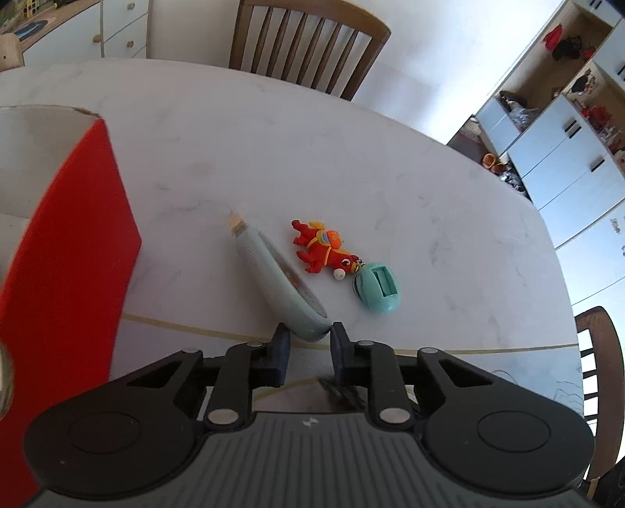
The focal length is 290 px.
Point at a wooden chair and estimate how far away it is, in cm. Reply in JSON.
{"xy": [309, 47], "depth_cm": 75.2}
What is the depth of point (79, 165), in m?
0.08
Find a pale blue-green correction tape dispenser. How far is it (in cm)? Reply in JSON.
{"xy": [273, 281], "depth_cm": 15.4}
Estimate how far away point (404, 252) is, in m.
0.26
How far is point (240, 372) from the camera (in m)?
0.08
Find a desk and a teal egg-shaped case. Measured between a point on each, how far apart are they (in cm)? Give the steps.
Desk: at (390, 176), depth ≈ 29.5 cm
Teal egg-shaped case: at (376, 290), depth ≈ 20.1 cm
Offset across the image ≈ 11.8 cm
Depth offset = 29.5 − 20.1 = 9.4 cm
Straight-line distance = √(offset across the image² + depth offset²) = √(11.8² + 9.4²) = 15.1 cm
